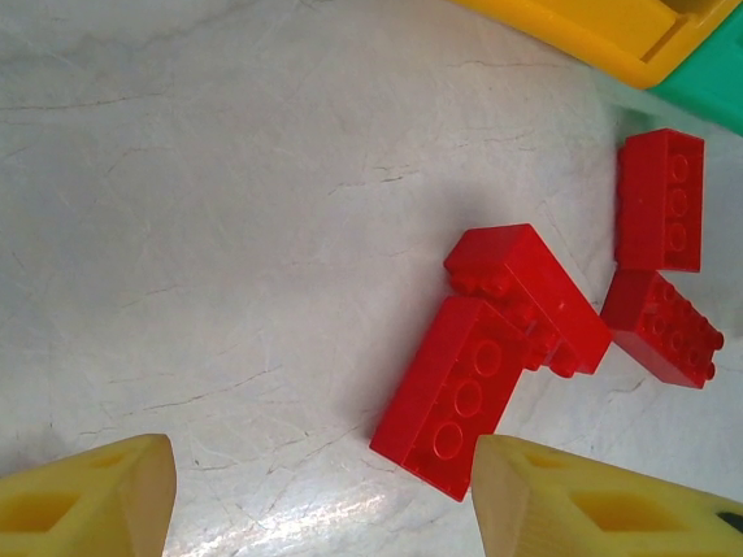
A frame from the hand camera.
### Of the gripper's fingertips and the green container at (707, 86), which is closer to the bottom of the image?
The gripper's fingertips.

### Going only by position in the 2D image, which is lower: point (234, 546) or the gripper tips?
Point (234, 546).

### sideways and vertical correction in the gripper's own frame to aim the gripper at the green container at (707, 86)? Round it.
Right: 16 centimeters, up: 5 centimeters.

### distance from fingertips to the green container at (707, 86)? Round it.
About 23 centimeters.

